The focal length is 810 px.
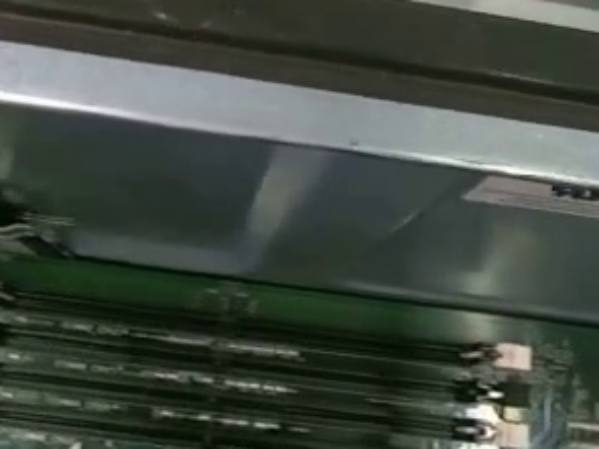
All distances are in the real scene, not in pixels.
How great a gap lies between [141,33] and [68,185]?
3.41 inches

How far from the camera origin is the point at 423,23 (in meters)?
0.09

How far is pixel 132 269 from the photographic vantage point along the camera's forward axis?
8.95 inches

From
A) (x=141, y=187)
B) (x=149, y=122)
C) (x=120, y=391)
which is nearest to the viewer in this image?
(x=149, y=122)

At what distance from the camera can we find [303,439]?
0.23 metres

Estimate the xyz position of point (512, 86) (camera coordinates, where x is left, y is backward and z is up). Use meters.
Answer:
(-0.024, -0.092, 0.016)

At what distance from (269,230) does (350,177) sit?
45 mm

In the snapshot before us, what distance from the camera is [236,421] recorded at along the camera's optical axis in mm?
225

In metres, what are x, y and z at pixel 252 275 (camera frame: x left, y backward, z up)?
(0.013, -0.224, -0.014)

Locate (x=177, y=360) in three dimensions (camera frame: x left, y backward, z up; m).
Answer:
(0.034, -0.226, -0.038)

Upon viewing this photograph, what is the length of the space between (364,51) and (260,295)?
151 mm

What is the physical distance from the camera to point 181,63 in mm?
86

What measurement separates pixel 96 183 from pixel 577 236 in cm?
9.6

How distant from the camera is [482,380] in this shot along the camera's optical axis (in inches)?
9.13

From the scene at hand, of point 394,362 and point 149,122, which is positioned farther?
point 394,362

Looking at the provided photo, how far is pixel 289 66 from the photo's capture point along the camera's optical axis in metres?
0.09

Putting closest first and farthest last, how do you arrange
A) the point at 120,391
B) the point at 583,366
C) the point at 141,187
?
the point at 141,187
the point at 120,391
the point at 583,366

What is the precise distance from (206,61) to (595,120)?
4.5 cm

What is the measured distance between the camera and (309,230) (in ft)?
0.57

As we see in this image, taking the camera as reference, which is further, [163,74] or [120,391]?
[120,391]

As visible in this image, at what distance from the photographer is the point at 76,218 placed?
7.52 inches

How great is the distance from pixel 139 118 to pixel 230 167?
0.188 feet
